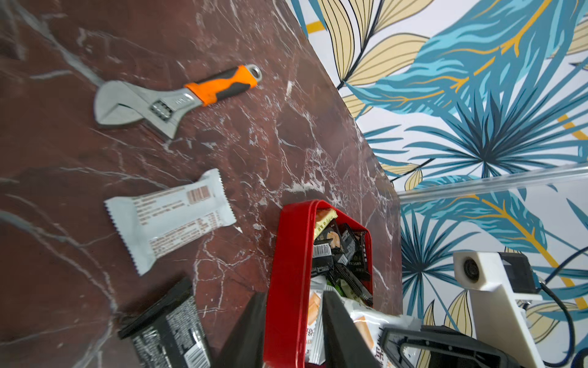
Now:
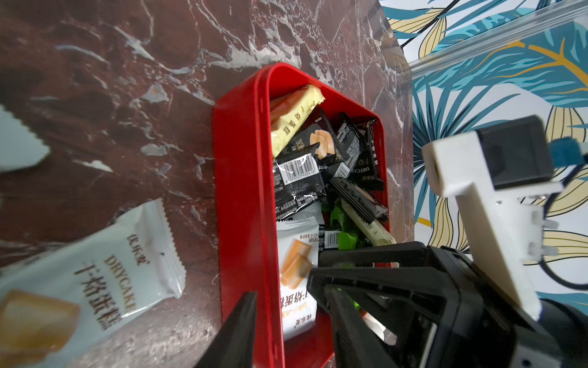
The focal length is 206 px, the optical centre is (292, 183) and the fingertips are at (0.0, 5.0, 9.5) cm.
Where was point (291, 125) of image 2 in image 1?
[321, 227]
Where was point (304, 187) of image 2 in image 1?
[322, 262]
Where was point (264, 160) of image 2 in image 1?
[309, 242]
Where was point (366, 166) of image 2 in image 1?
[359, 261]
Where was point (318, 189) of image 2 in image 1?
[330, 264]
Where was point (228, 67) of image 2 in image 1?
[290, 191]
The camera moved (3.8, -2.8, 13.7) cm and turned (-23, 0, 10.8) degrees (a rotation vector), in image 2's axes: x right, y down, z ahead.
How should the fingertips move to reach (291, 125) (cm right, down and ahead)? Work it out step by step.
Same point in image 1: (321, 227)
Lens distortion: small
With the camera's turn undone = (321, 227) rotated by (23, 0, -10.8) degrees = (321, 137)
Parallax in x = 321 - 291 = 30 px
Pixels from centre = 321 - 292 = 29 px
Depth = (focal length × move right - pixels from centre × move ahead) / parallax = (206 × 3.8 - 29 × 13.7) / 30 = (782.8 - 397.3) / 30 = 385.5 / 30 = 12.8 cm
Right of the camera ≈ -0.1 cm
Down from the camera ≈ -3.3 cm
Offset = (right, down, depth) - fingertips = (-0.1, -3.3, 12.8) - (0.0, 5.0, 9.5) = (-0.1, -8.3, 3.3) cm
Would closing now pinch that exact spot? no
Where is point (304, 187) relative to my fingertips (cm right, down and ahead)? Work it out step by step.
Same point in image 1: (322, 262)
Lens distortion: small
With the camera's turn undone = (322, 262) rotated by (23, 0, -10.8) degrees = (326, 170)
Parallax in x = 326 - 304 = 22 px
Pixels from centre = 326 - 292 = 34 px
Depth = (focal length × move right - pixels from centre × move ahead) / parallax = (206 × 3.8 - 34 × 13.7) / 22 = (782.8 - 465.8) / 22 = 317 / 22 = 14.4 cm
Right of the camera = (x - centre x) × depth / focal length = (304 - 292) × 14.4 / 206 = 0.8 cm
Down from the camera = (y - centre y) × depth / focal length = (187 - 183) × 14.4 / 206 = 0.3 cm
Offset = (right, down, depth) - fingertips = (0.8, 0.3, 14.4) - (0.0, 5.0, 9.5) = (0.8, -4.7, 4.9) cm
Would closing now pinch that exact spot? no
